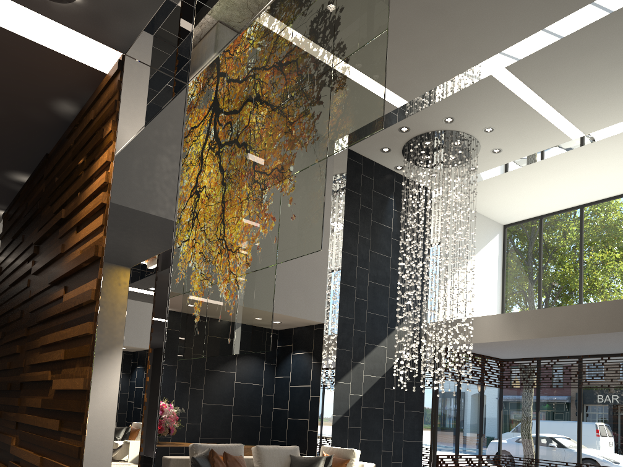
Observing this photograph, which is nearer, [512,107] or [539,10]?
[539,10]

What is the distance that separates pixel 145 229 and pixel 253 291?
129cm

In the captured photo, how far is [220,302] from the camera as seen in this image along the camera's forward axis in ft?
13.0

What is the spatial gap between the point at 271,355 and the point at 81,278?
23.6 ft

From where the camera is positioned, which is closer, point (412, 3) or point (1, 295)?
point (1, 295)

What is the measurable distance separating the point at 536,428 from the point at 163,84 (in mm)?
10605

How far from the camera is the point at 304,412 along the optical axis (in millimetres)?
8450

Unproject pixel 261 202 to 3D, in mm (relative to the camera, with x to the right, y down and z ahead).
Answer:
(-345, -202, 3834)

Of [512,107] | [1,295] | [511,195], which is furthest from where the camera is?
[511,195]

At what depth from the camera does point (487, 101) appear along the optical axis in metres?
8.38

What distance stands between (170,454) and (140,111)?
21.8ft

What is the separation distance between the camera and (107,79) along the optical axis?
8.76 feet

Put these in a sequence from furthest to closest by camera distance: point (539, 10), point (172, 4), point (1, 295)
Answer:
point (539, 10)
point (1, 295)
point (172, 4)

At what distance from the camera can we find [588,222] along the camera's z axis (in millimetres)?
11217

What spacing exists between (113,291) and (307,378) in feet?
22.1

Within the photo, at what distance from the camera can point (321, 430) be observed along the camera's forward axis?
26.7 feet

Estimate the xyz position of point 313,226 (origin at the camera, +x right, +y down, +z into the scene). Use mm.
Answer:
(11, -35, 3287)

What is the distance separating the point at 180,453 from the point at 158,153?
21.7 feet

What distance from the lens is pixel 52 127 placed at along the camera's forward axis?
128 inches

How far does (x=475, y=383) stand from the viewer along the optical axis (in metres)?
10.8

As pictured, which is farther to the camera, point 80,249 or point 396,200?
point 396,200

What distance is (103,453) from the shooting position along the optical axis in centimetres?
208

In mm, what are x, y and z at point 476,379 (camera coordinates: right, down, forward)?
(3480, 3005, 10830)
